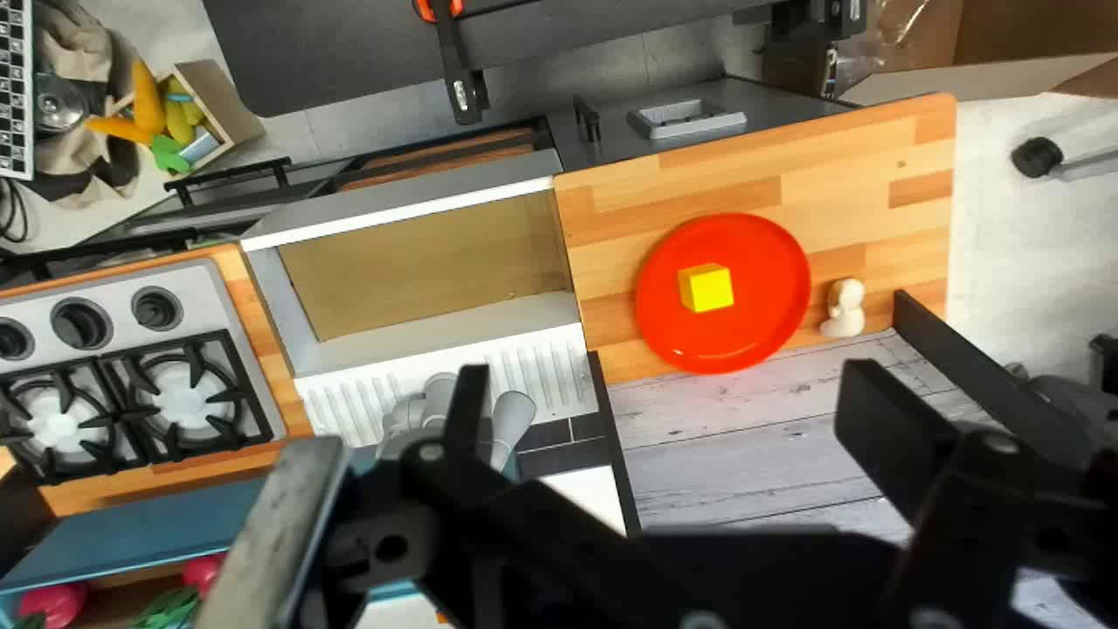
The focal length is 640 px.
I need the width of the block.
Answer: ~5.3 centimeters
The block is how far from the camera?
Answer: ~67.0 centimeters
